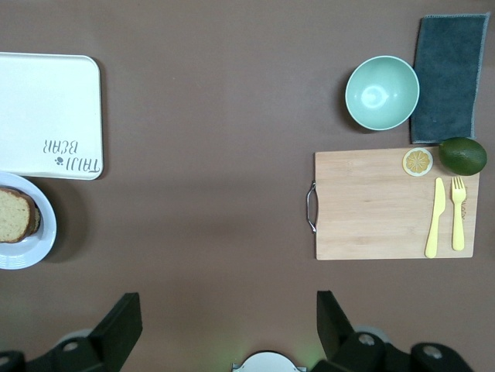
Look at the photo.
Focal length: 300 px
1. Ignore everything else; how wide is the lemon slice at column 418, row 159? Answer in cm.
6 cm
